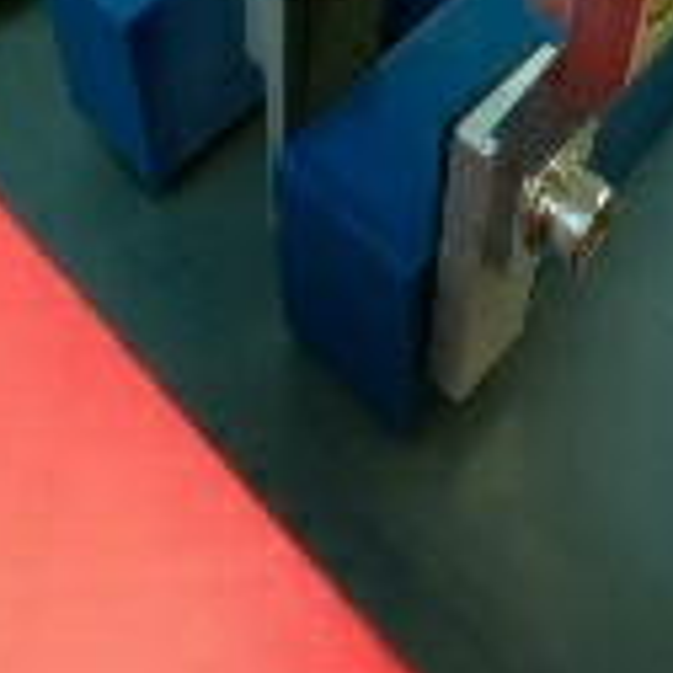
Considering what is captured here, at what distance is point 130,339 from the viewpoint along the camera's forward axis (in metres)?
0.164

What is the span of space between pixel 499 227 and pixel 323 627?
0.069 meters

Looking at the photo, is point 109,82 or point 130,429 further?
point 109,82

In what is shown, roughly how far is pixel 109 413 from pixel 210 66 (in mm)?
123

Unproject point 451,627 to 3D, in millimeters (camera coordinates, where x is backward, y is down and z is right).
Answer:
(-128, 34, 18)

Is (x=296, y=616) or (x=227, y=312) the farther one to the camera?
(x=227, y=312)

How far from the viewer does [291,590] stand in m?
0.072

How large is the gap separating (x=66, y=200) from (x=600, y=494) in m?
0.122

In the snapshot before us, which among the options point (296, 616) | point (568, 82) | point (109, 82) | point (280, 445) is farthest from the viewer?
point (109, 82)

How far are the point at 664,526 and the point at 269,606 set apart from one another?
0.287 ft

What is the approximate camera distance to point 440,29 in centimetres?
16.9

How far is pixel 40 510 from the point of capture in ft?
0.257

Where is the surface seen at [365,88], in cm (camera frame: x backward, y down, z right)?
(-15.9, -3.4, 0.5)

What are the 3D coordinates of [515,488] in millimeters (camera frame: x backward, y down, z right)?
(-141, 19, 30)

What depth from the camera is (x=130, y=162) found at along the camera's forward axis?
184 mm

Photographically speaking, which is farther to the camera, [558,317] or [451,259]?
[558,317]

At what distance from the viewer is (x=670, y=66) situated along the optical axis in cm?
17.9

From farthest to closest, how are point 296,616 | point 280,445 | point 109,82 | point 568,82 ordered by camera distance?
point 109,82 > point 280,445 > point 568,82 > point 296,616

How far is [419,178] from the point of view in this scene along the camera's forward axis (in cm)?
14.7

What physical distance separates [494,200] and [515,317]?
30 mm

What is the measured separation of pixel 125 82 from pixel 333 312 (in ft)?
0.213

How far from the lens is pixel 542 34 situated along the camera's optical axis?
6.65 inches

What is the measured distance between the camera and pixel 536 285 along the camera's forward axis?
165 mm
